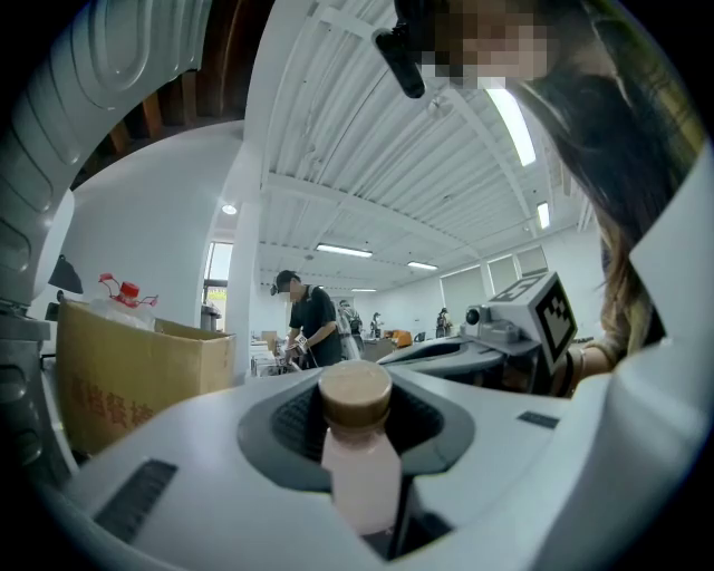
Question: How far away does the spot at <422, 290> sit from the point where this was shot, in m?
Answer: 5.376 m

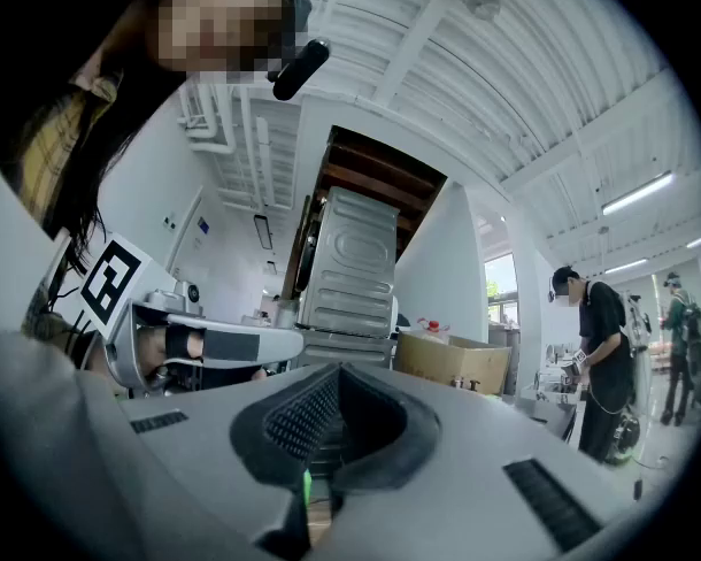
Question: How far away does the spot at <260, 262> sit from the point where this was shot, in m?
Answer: 4.124 m

